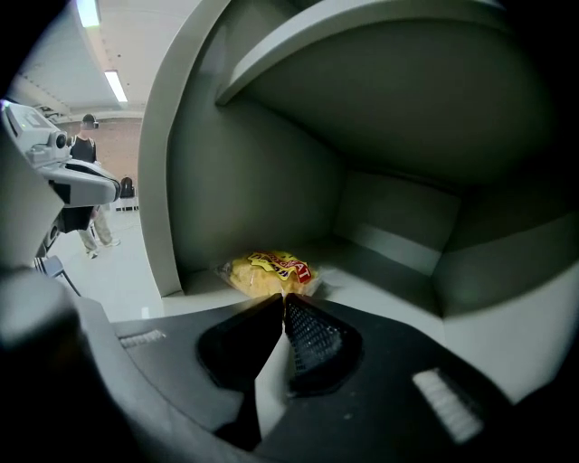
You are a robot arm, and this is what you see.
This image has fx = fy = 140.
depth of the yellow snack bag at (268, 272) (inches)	5.7
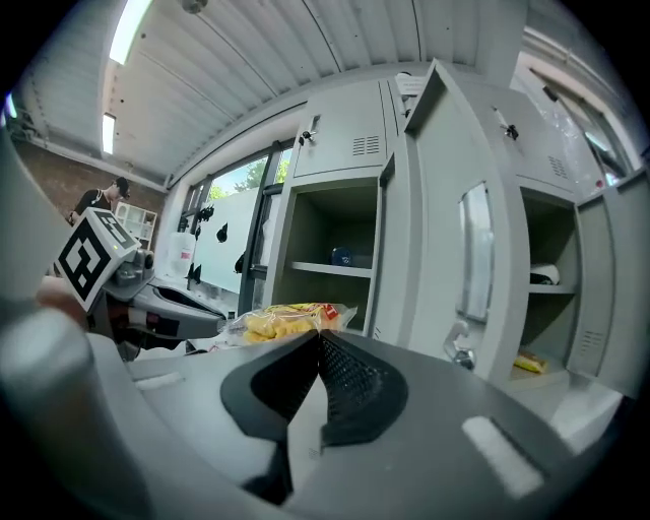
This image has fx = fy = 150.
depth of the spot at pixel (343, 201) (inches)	18.4
